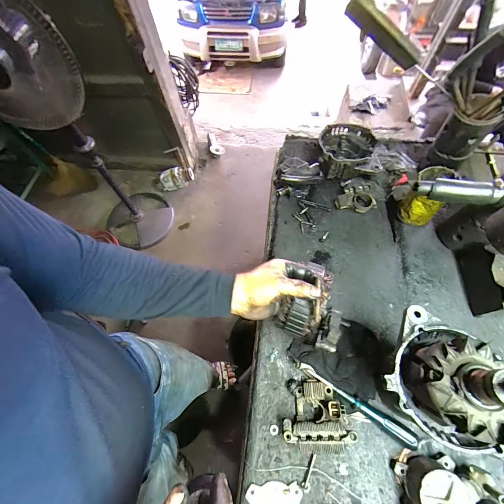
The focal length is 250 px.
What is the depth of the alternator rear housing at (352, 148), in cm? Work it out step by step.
Endpoints: (317, 143), (377, 143)
Actual size ≈ 15.2 cm
Apparent size = 377 − 317 = 60 px
Distance = focal length × actual size ÷ apparent size = 250 × 15.2 ÷ 60 = 63.3 cm
